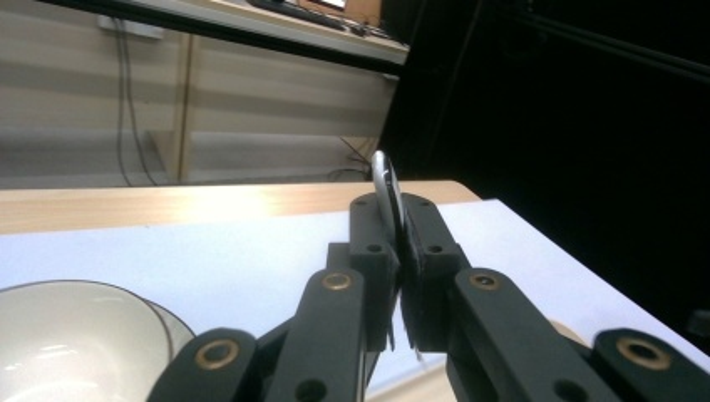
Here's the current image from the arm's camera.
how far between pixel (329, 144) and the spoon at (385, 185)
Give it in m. Roughly 1.87 m.
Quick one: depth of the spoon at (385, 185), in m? Roughly 0.10 m.
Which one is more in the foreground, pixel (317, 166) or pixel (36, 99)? Pixel (36, 99).
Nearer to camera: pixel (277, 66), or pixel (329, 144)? Pixel (277, 66).
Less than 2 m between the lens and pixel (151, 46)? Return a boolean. True
